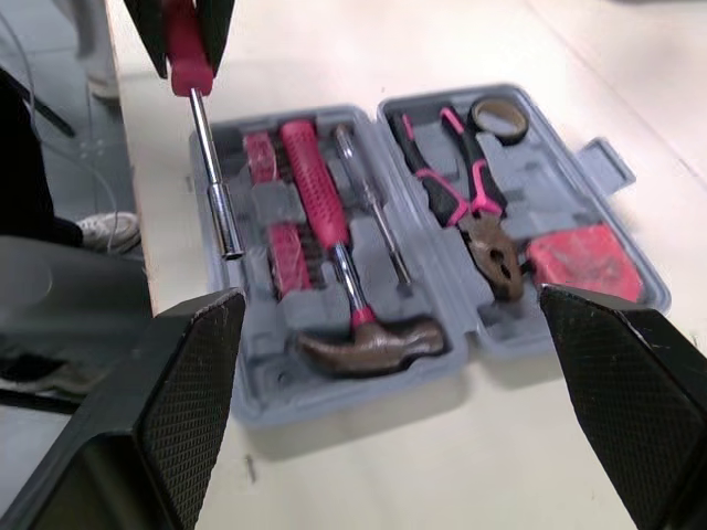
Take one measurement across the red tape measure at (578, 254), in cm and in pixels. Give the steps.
Physical size ≈ 5.9 cm
Edge pixels: (527, 245), (634, 265)
Apparent size = √((634 − 527)² + (265 − 245)²) = 109 px
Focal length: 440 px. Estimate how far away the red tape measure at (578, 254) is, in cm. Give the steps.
Depth = focal length × physical size / apparent size = 440 × 5.9 / 109 = 23.8 cm
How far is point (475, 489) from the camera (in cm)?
19.7
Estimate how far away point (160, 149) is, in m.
0.30
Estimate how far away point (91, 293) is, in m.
0.36
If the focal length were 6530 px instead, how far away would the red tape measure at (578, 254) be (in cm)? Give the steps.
Depth = focal length × physical size / apparent size = 6530 × 5.9 / 109 = 353.5 cm
